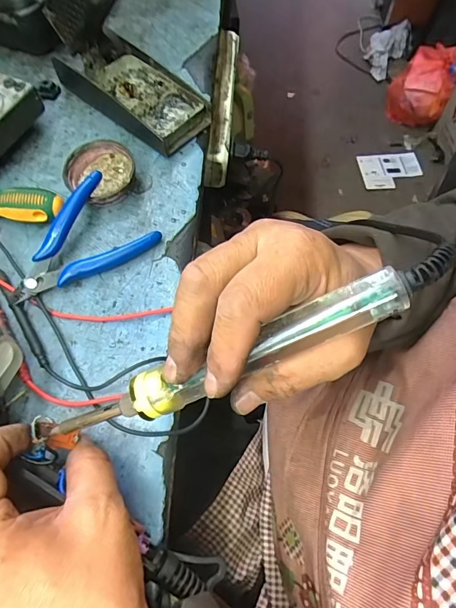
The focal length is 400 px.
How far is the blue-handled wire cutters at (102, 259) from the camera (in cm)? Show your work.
Endpoints: (12, 302), (161, 233)
Actual size ≈ 13.4 cm
Apparent size = √((161 - 12)² + (302 - 233)²) = 164 px
Distance = focal length · actual size / apparent size = 400 · 13.4 / 164 = 32.7 cm
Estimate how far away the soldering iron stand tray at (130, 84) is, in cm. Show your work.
Endpoints: (52, 57), (181, 148)
Actual size ≈ 16.0 cm
Apparent size = √((181 - 52)² + (148 - 57)²) = 158 px
Distance = focal length · actual size / apparent size = 400 · 16.0 / 158 = 40.5 cm
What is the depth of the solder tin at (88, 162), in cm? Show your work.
Endpoints: (62, 172), (135, 172)
Actual size ≈ 6.6 cm
Apparent size = 135 - 62 = 73 px
Distance = focal length · actual size / apparent size = 400 · 6.6 / 73 = 36.2 cm
